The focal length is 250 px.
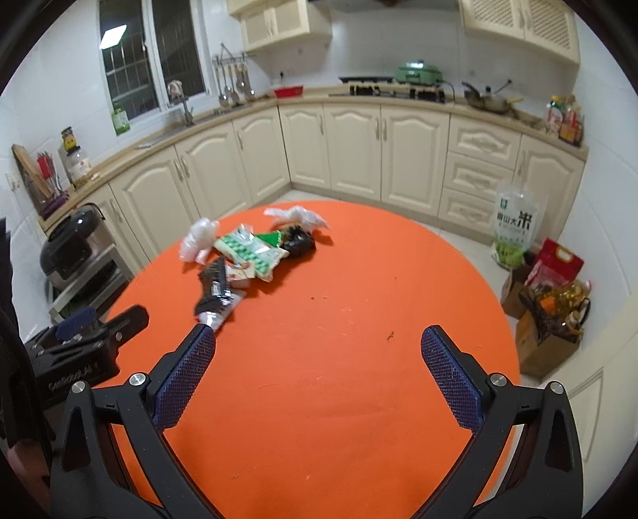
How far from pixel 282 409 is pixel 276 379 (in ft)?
0.105

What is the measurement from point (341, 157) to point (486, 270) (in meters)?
1.190

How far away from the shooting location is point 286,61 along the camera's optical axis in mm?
1782

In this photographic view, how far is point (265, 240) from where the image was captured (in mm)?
364

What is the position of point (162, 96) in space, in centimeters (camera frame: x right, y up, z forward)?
(-121.3, 127.8, 134.2)

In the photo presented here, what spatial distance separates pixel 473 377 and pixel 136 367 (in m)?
0.338

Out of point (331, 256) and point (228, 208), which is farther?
point (228, 208)

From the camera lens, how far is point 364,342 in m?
0.235

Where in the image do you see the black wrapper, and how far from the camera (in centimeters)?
(215, 287), 28.8 centimeters

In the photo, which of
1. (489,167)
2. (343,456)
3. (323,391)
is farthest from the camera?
(489,167)

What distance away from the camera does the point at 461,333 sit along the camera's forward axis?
220 millimetres

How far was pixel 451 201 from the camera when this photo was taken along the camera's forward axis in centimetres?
130.8

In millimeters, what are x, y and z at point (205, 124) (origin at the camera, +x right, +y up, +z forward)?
(-664, 808, 1217)

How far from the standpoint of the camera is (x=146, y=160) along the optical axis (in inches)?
39.54

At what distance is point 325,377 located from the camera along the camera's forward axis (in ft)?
0.694

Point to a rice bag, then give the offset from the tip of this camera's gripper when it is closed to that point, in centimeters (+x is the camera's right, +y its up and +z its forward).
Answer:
[514,223], offset (107.5, 22.4, 87.2)

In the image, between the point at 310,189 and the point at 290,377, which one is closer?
the point at 290,377

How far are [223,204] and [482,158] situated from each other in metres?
1.625

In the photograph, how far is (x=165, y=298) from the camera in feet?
1.027
